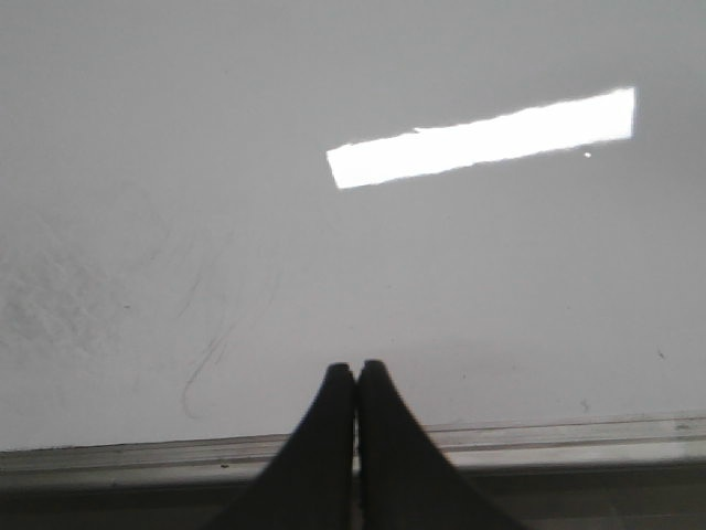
**Question:** What's the distance to the board at [495, 288] from the camera position in centimeters? Just the number.
**Answer:** 24.7

